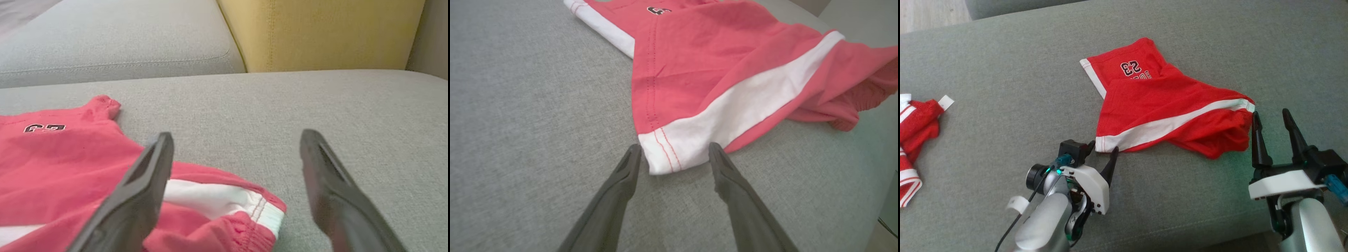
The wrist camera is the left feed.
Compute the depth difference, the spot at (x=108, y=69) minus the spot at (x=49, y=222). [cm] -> 42 cm
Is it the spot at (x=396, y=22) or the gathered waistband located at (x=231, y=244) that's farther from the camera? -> the spot at (x=396, y=22)
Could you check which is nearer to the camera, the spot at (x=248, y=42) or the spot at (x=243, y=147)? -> the spot at (x=243, y=147)
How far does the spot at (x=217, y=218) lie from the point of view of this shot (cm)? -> 17 cm
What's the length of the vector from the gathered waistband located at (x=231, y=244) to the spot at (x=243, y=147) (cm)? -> 14 cm
